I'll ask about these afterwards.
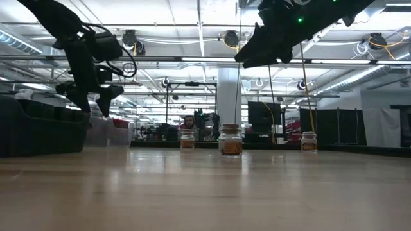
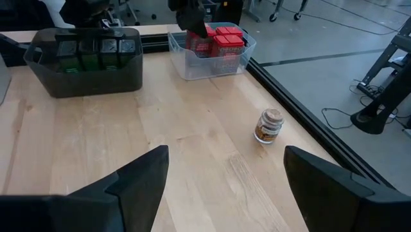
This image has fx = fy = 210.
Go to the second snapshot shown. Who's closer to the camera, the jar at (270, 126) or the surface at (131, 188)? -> Should be the surface at (131, 188).
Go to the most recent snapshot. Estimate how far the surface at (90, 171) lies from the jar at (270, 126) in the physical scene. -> 11.4 inches or so.
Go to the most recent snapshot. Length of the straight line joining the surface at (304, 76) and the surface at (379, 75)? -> Estimated: 39.2 inches.
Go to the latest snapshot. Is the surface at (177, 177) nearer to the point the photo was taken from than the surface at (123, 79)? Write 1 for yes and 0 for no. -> 1
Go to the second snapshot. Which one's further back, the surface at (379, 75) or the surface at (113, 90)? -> The surface at (379, 75) is the farther one.
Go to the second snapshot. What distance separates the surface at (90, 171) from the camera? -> Roughly 11.8 inches from the viewpoint.
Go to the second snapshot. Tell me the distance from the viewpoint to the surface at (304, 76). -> Its depth is about 91.9 inches.
